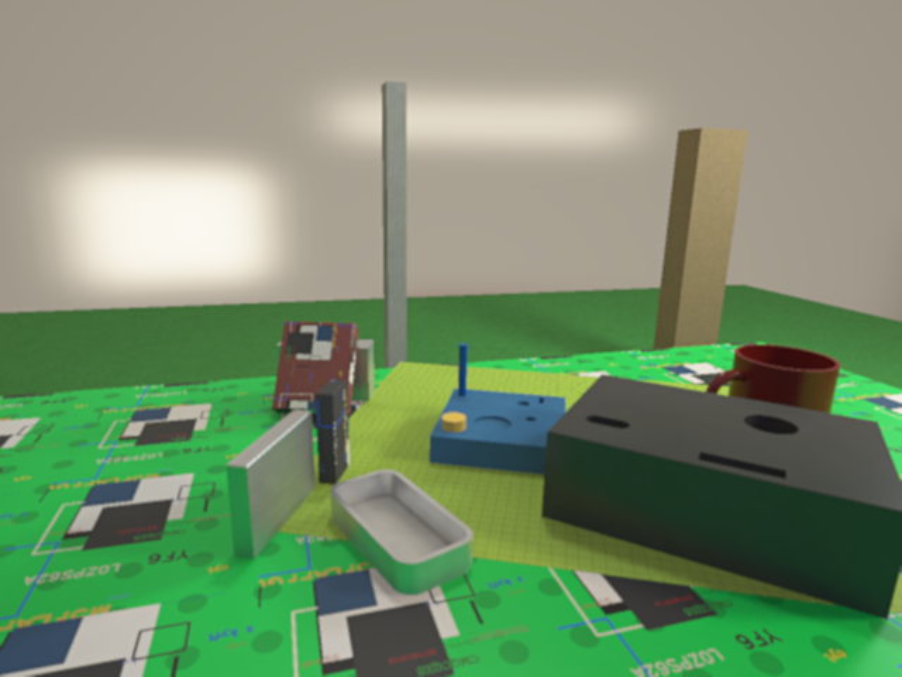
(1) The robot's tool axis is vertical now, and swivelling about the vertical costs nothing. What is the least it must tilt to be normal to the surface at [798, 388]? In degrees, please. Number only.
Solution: 90
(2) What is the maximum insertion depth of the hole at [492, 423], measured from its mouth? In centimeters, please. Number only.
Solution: 0.3
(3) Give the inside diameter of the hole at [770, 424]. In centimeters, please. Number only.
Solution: 3.5
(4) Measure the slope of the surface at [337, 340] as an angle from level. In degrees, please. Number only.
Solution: 55
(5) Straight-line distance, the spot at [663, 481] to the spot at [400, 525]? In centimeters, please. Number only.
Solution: 17.4
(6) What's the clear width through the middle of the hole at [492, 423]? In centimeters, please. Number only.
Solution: 3.4
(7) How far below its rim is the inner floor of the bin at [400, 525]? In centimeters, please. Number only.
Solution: 1.7
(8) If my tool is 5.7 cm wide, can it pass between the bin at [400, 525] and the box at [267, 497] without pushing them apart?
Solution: no
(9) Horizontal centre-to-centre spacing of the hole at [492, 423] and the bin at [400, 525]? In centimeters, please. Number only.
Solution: 15.4
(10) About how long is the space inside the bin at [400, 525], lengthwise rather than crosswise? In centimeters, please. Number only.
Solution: 10.1
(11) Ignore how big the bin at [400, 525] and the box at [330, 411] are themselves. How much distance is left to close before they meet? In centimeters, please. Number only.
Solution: 3.2
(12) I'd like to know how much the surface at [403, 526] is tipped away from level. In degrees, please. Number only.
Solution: 0
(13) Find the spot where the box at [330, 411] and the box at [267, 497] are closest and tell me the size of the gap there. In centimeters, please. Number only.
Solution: 0.8
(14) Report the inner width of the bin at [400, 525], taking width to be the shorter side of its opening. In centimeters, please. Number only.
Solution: 4.7
